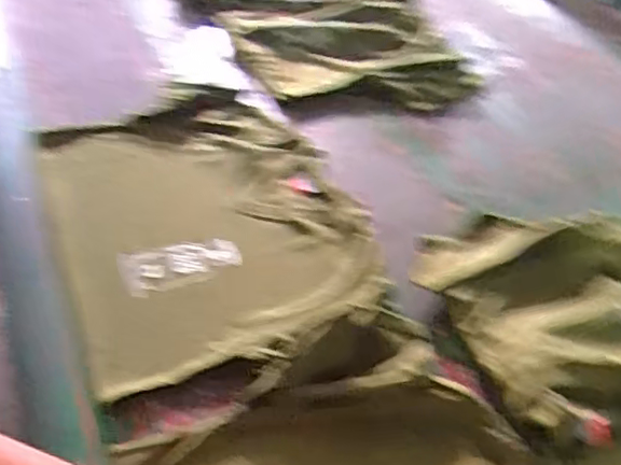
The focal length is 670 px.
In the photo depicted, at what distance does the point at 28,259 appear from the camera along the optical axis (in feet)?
2.715

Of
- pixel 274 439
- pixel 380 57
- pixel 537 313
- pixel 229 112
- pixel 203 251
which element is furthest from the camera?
pixel 380 57

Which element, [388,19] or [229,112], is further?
[388,19]

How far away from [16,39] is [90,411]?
3.154 feet

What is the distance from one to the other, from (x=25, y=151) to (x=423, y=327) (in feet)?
1.977

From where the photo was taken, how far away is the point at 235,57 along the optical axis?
3.823 feet

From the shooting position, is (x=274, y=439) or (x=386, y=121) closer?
(x=274, y=439)

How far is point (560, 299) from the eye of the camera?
0.749 m

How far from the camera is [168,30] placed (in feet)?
4.133

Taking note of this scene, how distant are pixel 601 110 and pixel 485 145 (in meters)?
0.192

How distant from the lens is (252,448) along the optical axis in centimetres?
62.6

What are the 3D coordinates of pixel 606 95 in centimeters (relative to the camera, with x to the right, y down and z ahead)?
(45.5, -21.1, 104.1)

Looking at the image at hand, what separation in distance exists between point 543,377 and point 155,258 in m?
0.448

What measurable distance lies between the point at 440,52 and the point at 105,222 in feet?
2.117

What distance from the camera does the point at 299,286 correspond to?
2.537 feet

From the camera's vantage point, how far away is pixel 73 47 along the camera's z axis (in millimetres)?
1352

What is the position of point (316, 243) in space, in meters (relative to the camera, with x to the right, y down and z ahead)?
(0.007, 0.014, 0.827)

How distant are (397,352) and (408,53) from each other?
0.615m

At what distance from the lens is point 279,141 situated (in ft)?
3.237

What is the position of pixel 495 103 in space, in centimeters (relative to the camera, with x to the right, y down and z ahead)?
(28.9, -20.2, 105.7)

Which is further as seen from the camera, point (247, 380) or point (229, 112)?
point (229, 112)

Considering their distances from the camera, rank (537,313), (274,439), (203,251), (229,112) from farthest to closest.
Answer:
(229,112)
(203,251)
(537,313)
(274,439)

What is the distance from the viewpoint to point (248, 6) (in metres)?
1.267
